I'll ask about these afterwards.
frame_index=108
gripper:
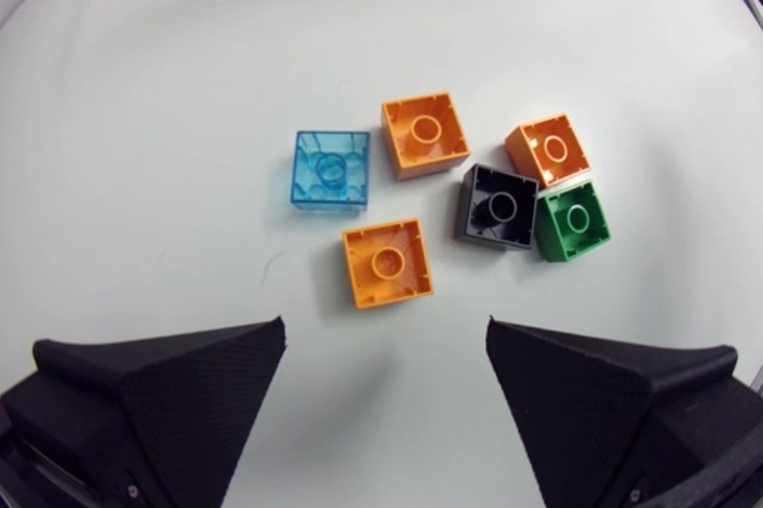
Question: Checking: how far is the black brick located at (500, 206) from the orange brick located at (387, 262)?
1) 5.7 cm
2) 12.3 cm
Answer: 1)

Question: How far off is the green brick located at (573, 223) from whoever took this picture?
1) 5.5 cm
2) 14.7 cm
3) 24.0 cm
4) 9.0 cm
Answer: 2)

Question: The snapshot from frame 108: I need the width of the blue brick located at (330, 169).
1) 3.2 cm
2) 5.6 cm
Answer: 1)

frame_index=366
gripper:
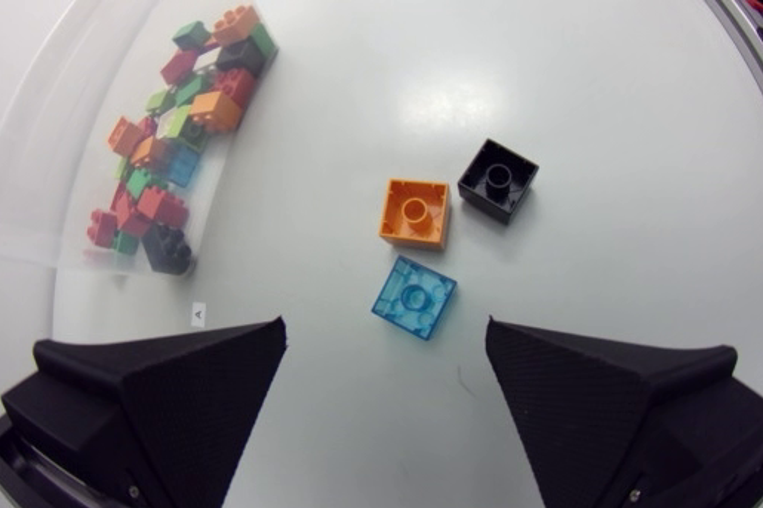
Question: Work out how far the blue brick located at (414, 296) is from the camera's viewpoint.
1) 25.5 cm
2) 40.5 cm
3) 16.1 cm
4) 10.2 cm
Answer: 3)

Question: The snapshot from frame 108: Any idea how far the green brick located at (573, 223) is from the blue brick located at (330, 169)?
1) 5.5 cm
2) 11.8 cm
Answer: 2)

